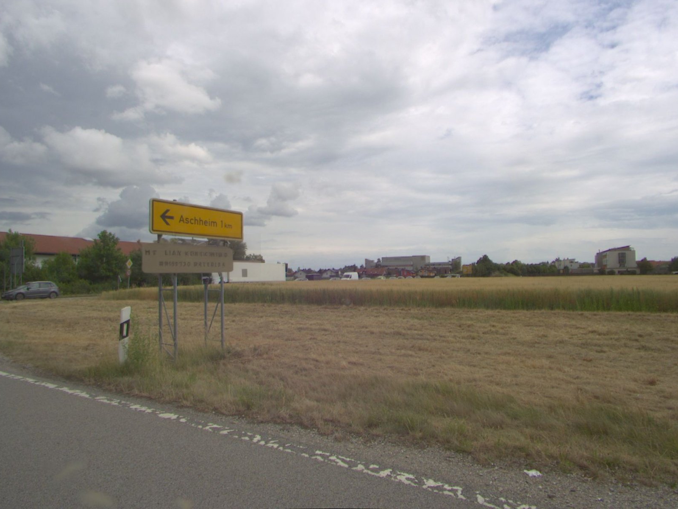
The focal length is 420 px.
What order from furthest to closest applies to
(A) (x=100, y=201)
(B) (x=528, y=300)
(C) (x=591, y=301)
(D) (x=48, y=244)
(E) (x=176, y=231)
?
(D) (x=48, y=244), (B) (x=528, y=300), (C) (x=591, y=301), (E) (x=176, y=231), (A) (x=100, y=201)

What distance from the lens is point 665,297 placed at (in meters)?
16.7

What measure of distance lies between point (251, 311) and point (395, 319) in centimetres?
694

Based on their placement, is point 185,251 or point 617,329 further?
point 617,329

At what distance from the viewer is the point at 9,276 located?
4364cm

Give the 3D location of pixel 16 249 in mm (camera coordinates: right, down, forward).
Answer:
(-31639, -436, 40469)

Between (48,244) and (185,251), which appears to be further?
(48,244)

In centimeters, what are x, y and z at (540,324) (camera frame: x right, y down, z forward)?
(612, 203, 1265)

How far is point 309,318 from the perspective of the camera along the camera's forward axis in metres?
15.3

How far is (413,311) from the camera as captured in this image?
58.2 ft

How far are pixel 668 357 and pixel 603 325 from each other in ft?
16.2

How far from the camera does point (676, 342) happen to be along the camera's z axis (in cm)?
956

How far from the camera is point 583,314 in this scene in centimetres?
1570

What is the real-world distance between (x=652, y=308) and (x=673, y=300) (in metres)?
1.04

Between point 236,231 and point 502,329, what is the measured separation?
7.86 m

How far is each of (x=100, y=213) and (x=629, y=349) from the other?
425 inches

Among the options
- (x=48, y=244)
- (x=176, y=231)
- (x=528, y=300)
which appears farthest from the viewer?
(x=48, y=244)

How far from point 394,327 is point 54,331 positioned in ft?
33.7

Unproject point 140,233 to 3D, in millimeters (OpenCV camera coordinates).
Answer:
(-3483, -353, 7278)

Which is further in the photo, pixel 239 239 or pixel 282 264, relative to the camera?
pixel 282 264

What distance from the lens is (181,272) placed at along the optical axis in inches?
314

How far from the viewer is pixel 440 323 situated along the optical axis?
13042 mm

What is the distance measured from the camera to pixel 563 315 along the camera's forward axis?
15.9 m
